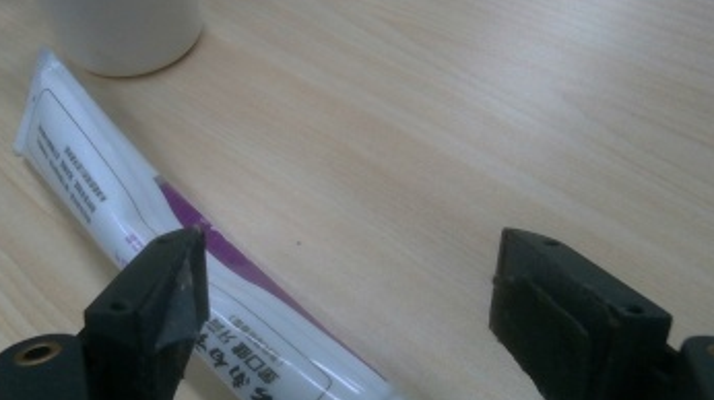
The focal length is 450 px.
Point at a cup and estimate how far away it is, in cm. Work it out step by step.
Pixel: (124, 23)
Edge pixels: (52, 26), (201, 26)
Size in the image = 201 - 52 = 149 px
Real size: about 6.3 cm
Distance from the camera = focal length * real size / size in the image = 450 * 6.3 / 149 = 19.0 cm
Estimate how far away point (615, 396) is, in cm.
6.8
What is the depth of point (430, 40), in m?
0.223
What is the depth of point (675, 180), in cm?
17.5
